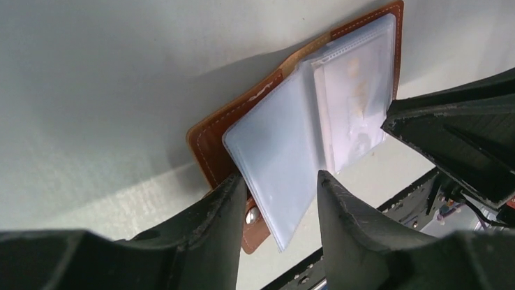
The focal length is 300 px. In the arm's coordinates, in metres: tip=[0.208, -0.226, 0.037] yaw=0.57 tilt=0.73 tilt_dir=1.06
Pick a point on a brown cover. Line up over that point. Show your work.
Brown cover: at (205, 133)
Going straight down, the gripper lands at: (267, 165)
Gap right in the picture ≈ -0.024 m
Gap up in the picture ≈ 0.020 m
Picture right, in the arm's axes = (cos(yaw), sin(yaw)) = (cos(0.57), sin(0.57)) = (0.842, 0.540)
Picture up, in the arm's axes = (-sin(yaw), cos(yaw)) = (-0.540, 0.842)
Move = gap right × picture right + gap up × picture up = -0.024 × (0.842, 0.540) + 0.020 × (-0.540, 0.842) = (-0.031, 0.004) m
Goal = tip + move = (0.208, -0.226) + (-0.031, 0.004) = (0.177, -0.222) m
Length of the move = √((-0.031)² + 0.004²) = 0.031 m
Lined up before the move (within 0.02 m)? 0.031 ≥ 0.02, so no
